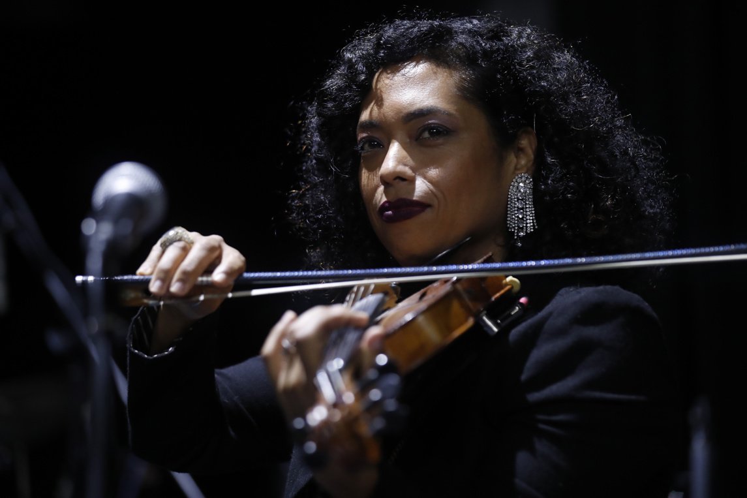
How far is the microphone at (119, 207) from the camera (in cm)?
382.3
